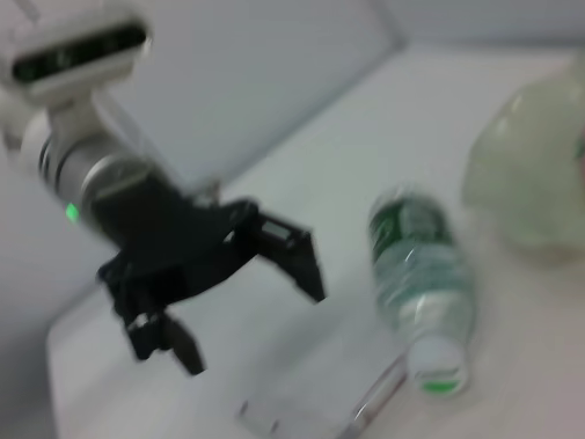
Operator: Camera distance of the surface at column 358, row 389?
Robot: Around 45.6 cm.
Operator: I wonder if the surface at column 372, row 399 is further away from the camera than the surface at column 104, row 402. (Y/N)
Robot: N.
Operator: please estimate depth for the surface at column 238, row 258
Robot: Around 41.9 cm.
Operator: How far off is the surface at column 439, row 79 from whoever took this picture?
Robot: Around 78.1 cm.
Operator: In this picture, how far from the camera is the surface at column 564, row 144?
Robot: Around 50.5 cm.
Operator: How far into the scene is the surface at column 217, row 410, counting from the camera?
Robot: Around 52.4 cm.
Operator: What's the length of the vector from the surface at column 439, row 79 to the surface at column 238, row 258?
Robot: Around 44.8 cm.
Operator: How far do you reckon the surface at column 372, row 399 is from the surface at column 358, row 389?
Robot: Around 2.5 cm.
